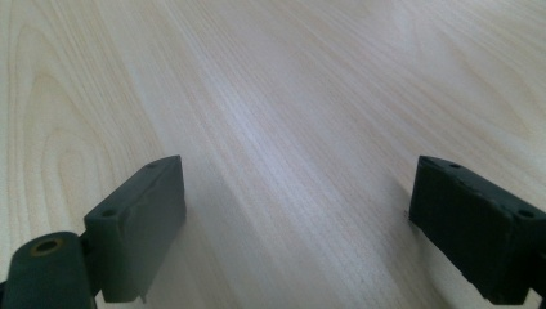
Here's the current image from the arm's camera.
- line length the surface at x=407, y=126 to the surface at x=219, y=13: 11.7 centimeters
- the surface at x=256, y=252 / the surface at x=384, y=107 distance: 8.2 centimeters
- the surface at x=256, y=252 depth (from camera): 9.5 centimeters
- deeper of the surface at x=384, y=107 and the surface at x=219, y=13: The surface at x=219, y=13
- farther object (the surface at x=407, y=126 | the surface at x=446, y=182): The surface at x=407, y=126
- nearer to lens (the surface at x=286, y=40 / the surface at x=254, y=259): The surface at x=254, y=259
